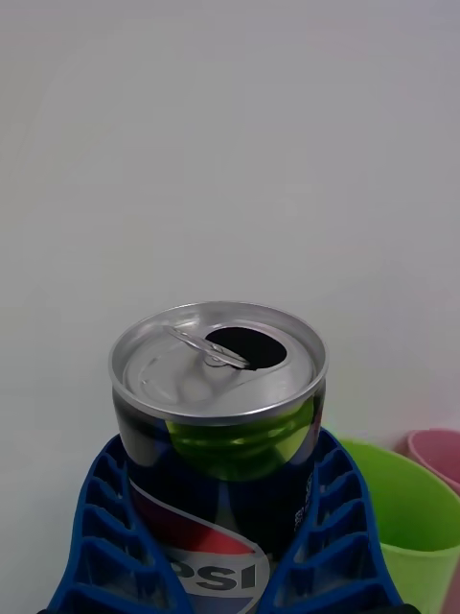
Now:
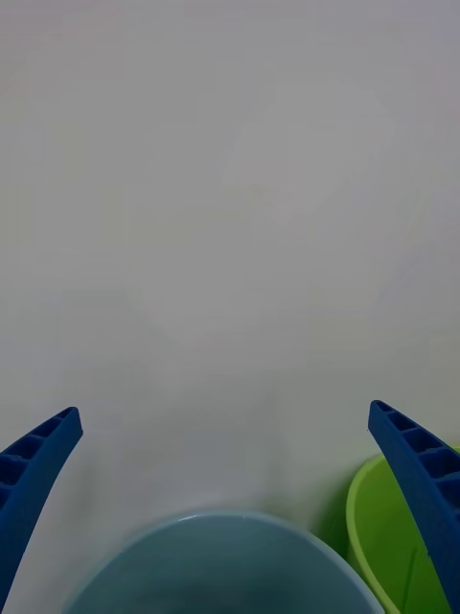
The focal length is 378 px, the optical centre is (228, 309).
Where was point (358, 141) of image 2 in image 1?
[321, 243]
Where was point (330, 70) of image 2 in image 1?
[311, 207]
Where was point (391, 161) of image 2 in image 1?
[337, 257]
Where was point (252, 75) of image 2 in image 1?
[274, 203]
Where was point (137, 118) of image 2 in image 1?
[217, 213]
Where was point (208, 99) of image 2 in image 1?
[252, 210]
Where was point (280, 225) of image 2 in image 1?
[275, 279]
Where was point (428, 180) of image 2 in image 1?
[355, 270]
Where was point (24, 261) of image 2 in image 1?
[145, 270]
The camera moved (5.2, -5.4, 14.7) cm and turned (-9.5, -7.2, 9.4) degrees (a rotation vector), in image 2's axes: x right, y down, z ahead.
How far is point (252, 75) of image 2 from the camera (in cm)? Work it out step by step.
Match in image 1: (274, 203)
Lens distortion: small
Without the rotation = (274, 203) rotated by (9.5, 7.2, -9.4) degrees = (303, 117)
Shift in x = 303 - 252 = 51 px
Pixels from centre = 303 - 228 = 75 px
Depth = (focal length * move right - pixels from centre * move ahead) / shift = (378 * 5.2 - 75 * 14.7) / 51 = (1965.6 - 1102.5) / 51 = 863.1 / 51 = 16.9 cm
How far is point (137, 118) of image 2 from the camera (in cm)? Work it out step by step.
Match in image 1: (217, 213)
Lens distortion: small
Without the rotation = (217, 213) rotated by (9.5, 7.2, -9.4) degrees = (243, 142)
Shift in x = 243 - 137 = 106 px
Pixels from centre = 243 - 228 = 15 px
Depth = (focal length * move right - pixels from centre * move ahead) / shift = (378 * 5.2 - 15 * 14.7) / 106 = (1965.6 - 220.5) / 106 = 1745.1 / 106 = 16.5 cm
